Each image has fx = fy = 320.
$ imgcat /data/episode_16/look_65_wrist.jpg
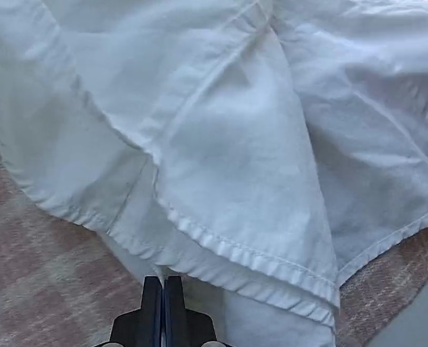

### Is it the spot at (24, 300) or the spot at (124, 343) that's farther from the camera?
spot at (24, 300)

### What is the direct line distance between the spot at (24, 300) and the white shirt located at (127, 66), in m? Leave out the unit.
0.136

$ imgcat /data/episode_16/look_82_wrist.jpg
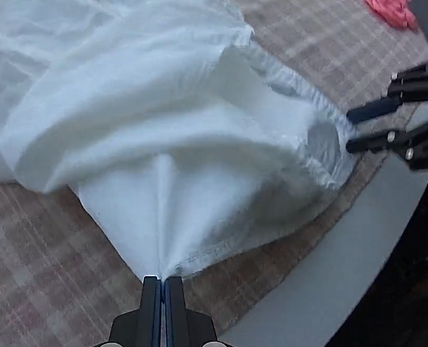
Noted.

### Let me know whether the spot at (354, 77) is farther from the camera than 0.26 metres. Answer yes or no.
Yes

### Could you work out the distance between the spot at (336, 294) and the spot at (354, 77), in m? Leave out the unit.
0.284

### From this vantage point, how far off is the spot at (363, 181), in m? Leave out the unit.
0.334

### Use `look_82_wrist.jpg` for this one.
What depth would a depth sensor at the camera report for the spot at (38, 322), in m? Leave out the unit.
0.204

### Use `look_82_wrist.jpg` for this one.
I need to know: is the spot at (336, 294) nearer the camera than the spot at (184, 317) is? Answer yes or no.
No

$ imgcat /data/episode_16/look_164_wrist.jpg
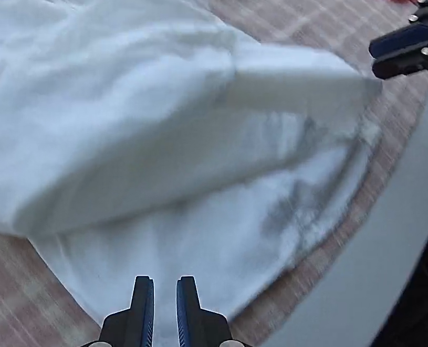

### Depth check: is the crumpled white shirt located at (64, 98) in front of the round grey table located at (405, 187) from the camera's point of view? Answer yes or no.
Yes

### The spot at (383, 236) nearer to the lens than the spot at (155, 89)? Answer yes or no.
No

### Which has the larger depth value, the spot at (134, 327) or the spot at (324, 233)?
spot at (324, 233)

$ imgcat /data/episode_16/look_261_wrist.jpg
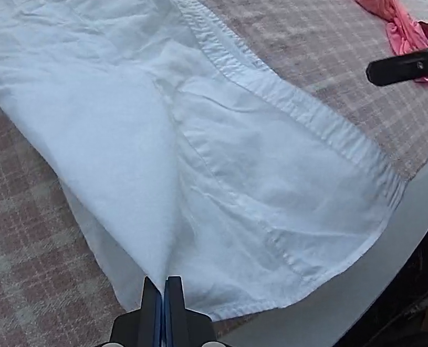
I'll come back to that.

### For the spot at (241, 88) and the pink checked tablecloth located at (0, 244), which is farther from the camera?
spot at (241, 88)

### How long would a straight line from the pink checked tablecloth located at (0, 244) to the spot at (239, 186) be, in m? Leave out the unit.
0.176

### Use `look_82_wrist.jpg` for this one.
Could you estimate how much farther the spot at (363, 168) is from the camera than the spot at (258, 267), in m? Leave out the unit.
0.070

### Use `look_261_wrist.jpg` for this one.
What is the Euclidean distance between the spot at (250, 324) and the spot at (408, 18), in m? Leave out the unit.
0.616

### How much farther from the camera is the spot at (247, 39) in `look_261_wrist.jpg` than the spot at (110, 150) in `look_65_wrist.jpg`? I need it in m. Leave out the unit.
0.204

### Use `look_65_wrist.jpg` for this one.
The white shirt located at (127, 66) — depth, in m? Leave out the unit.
0.134

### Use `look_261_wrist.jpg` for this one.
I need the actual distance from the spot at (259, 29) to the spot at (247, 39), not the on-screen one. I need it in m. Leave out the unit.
0.029

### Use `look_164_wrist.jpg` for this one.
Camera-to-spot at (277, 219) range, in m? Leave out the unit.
0.214

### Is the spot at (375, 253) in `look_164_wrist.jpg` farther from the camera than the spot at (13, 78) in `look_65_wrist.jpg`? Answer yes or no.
Yes

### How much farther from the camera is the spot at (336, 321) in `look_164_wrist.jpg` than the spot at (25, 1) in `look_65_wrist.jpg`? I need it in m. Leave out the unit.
0.074

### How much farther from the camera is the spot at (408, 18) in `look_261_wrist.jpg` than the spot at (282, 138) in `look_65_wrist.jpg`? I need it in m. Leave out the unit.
0.364

